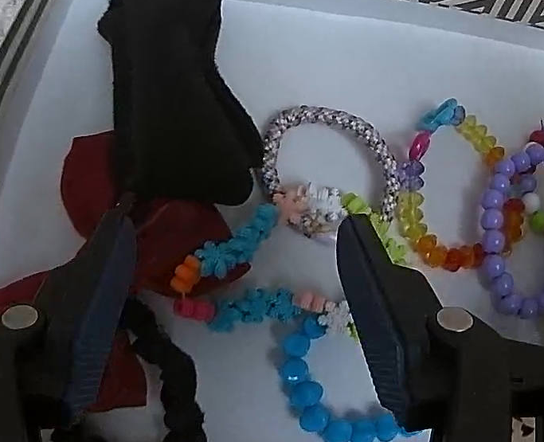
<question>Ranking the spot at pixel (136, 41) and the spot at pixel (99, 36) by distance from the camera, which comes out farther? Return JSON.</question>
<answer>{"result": "spot at pixel (99, 36)"}</answer>
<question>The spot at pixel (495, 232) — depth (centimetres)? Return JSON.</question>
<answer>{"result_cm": 17.9}</answer>
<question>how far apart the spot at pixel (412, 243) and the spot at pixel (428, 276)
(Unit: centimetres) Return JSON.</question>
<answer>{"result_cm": 1.5}</answer>
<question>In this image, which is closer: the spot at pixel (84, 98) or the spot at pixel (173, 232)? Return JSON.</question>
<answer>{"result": "spot at pixel (173, 232)"}</answer>
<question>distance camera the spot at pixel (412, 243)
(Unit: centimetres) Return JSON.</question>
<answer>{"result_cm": 18.8}</answer>
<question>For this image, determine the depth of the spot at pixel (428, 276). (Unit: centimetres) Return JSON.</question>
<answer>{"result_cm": 18.5}</answer>
